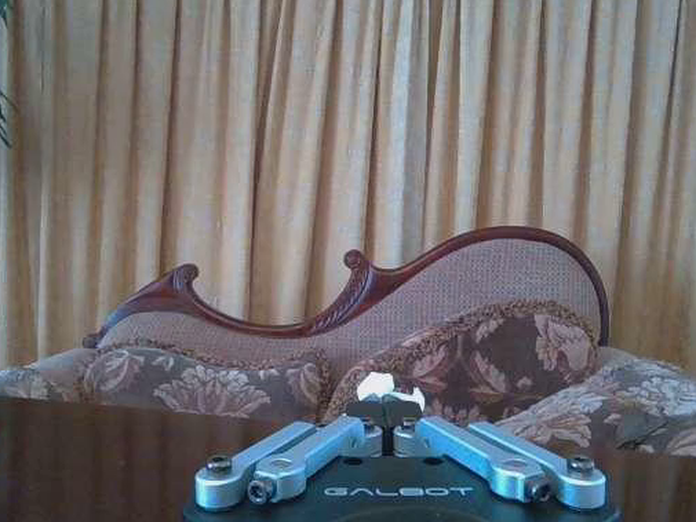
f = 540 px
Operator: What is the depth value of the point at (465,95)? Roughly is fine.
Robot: 224 cm.
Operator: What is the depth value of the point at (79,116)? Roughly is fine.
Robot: 236 cm.
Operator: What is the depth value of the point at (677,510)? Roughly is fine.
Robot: 42 cm.
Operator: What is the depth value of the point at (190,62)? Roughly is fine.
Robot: 233 cm.
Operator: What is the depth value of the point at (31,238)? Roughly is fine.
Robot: 241 cm.
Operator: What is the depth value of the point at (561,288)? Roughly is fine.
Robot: 164 cm.
